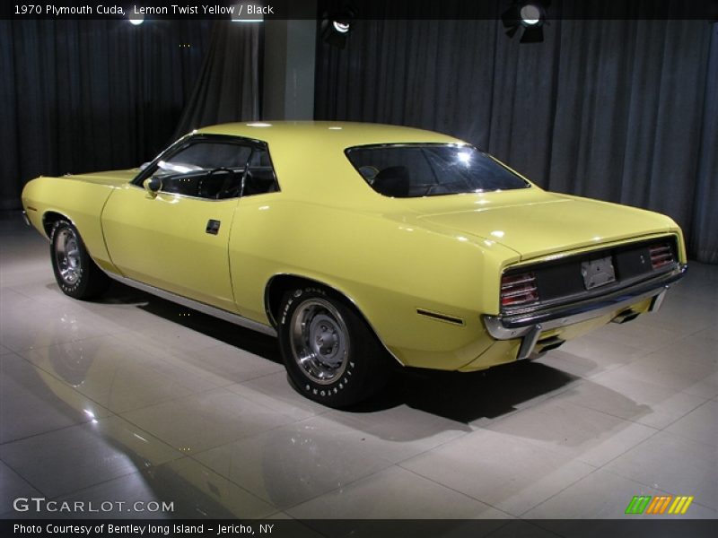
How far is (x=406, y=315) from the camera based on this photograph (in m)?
3.14

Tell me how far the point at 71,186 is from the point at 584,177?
572 centimetres

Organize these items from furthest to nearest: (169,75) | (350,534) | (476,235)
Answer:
1. (169,75)
2. (476,235)
3. (350,534)

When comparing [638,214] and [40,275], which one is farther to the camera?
[40,275]

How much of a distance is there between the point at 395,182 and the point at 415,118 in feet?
22.5

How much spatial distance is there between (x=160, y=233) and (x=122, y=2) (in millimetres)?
7746

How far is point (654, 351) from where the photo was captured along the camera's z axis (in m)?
4.67

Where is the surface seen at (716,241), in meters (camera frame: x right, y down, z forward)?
(3.57, -0.27, 7.62)

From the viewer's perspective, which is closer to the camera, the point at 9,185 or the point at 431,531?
the point at 431,531

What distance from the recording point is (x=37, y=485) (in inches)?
110

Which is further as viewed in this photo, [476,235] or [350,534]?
[476,235]

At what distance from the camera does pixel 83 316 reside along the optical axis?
5.01 metres

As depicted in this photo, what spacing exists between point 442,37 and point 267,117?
2.64 metres

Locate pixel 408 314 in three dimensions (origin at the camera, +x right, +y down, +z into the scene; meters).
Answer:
(0.20, 0.19, 3.13)

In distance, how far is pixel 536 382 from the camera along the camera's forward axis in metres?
4.03

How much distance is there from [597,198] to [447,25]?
312 centimetres

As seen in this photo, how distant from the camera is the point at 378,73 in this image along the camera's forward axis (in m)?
10.8

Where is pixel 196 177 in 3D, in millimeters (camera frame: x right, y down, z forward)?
(-1009, -564, 4730)

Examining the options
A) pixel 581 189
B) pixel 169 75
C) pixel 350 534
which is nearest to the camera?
pixel 350 534

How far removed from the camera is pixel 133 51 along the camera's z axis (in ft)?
36.8

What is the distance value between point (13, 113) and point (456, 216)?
27.4ft

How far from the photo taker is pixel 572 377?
4.14 metres

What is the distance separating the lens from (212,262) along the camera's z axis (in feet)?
13.1
